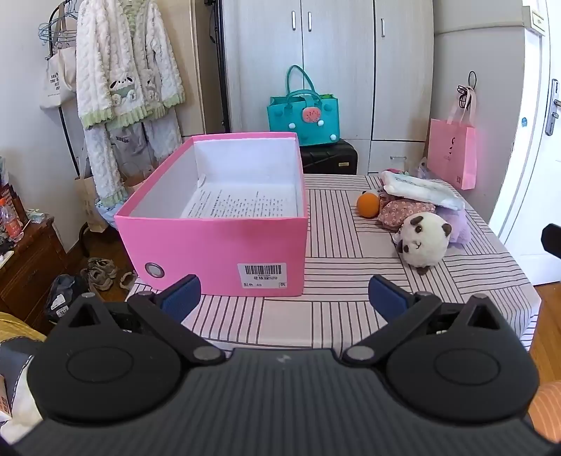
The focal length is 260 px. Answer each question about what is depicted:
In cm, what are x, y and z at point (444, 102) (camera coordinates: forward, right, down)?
(102.7, 80.5, -56.7)

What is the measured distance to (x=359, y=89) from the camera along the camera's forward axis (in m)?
1.111

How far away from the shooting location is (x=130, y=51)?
0.754 meters

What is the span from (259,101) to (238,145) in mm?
768

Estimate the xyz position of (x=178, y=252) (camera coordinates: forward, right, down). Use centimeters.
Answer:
(25.4, -10.8, 3.8)

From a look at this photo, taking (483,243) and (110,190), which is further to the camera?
(110,190)

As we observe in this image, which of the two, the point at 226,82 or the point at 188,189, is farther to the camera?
the point at 226,82

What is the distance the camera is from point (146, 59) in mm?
877

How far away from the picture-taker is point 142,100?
2.870 feet

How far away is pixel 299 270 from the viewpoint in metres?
0.266

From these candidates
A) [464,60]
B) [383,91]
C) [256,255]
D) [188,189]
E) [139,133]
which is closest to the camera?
[256,255]

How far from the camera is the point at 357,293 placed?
11.41 inches

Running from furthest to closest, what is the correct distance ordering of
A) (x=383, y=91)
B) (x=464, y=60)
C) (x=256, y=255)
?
(x=383, y=91) > (x=464, y=60) > (x=256, y=255)

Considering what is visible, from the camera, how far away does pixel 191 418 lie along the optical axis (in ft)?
0.124

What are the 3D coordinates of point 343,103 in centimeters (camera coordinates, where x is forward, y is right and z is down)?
(115.0, 29.2, -54.0)

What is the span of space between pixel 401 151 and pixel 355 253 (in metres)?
1.162

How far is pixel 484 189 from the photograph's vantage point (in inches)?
31.28

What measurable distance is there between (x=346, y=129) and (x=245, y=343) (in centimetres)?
118.7

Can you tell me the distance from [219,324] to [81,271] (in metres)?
1.347

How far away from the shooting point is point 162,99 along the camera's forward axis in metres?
1.026

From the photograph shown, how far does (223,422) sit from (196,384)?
0.041 feet

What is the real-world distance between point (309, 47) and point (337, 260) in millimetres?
1052
